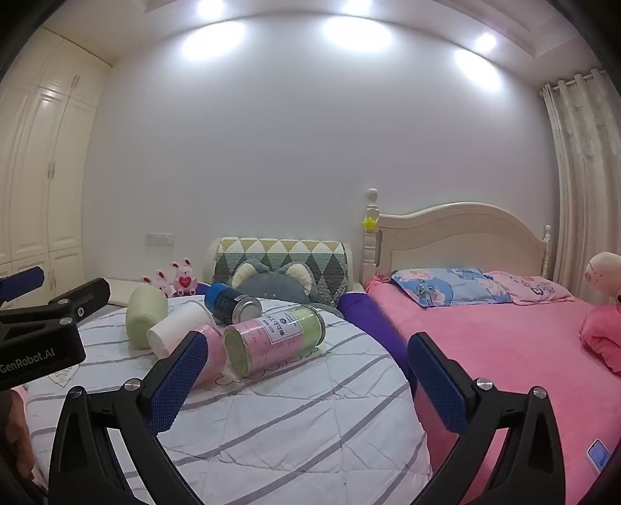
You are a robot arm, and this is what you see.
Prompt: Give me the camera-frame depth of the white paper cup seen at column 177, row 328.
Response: From the viewpoint of this photo, the white paper cup seen at column 177, row 328 is 274 millimeters away.

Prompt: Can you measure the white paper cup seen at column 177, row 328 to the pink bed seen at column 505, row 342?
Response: The distance of the white paper cup seen at column 177, row 328 from the pink bed seen at column 505, row 342 is about 894 millimeters.

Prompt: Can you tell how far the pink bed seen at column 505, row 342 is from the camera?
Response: The pink bed seen at column 505, row 342 sits 560 millimeters from the camera.

